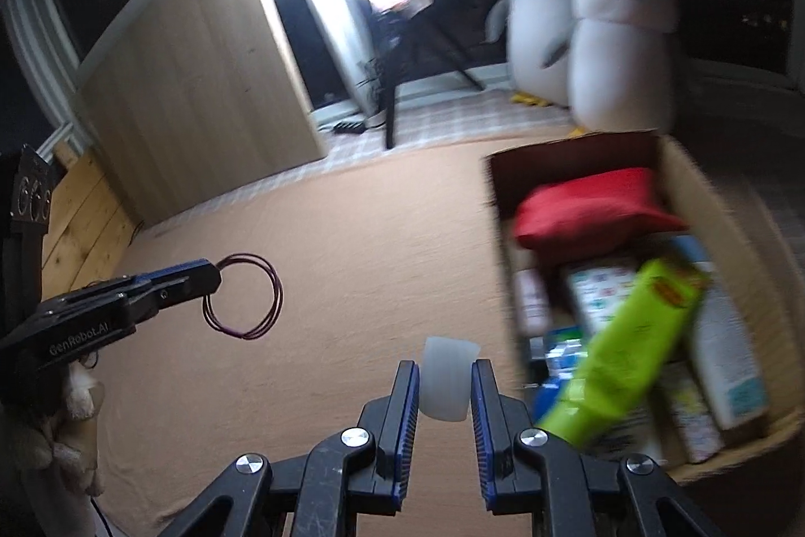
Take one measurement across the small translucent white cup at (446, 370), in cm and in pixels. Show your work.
Real span ≈ 3.2 cm
Edge pixels: (437, 420), (453, 338)
Span in pixels = √((453 - 437)² + (420 - 338)²) = 84 px
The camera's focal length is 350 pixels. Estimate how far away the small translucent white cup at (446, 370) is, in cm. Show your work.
Distance from the camera = focal length × real span / span in pixels = 350 × 3.2 / 84 = 13.3 cm
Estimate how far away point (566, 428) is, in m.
0.146
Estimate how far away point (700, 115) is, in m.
0.344
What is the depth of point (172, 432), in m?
0.268
